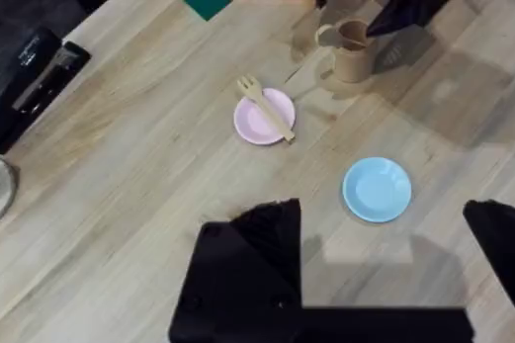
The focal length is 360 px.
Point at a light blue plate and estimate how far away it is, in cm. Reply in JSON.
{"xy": [378, 186], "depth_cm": 42.9}
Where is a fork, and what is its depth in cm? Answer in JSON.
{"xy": [250, 87], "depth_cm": 46.7}
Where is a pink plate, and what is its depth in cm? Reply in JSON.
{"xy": [255, 128], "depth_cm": 46.7}
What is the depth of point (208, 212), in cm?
44.2
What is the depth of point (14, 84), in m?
0.466
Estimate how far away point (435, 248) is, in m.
0.406
